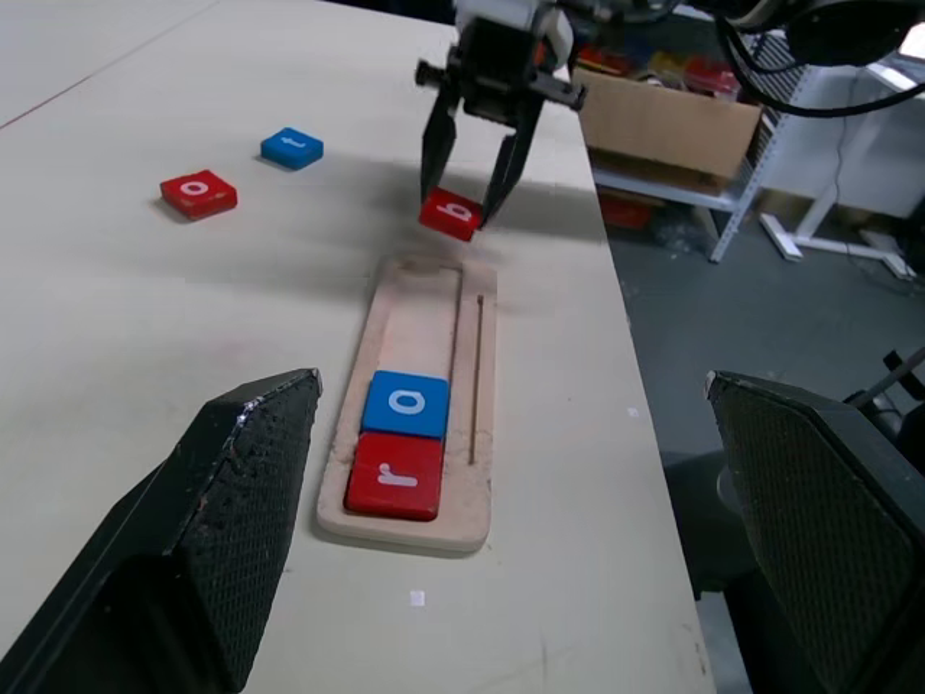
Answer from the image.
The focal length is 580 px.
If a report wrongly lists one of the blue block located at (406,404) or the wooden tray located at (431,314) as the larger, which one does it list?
the blue block

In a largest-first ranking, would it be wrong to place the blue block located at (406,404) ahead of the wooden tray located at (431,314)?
yes

